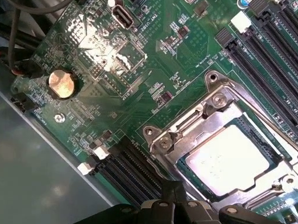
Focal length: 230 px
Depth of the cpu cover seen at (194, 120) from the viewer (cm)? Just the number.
14.5
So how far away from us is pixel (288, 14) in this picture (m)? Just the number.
0.119
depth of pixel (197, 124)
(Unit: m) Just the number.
0.145
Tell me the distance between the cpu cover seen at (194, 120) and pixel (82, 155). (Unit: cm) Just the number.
9.3
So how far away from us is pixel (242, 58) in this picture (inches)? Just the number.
5.1
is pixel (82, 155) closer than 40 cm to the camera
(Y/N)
Y
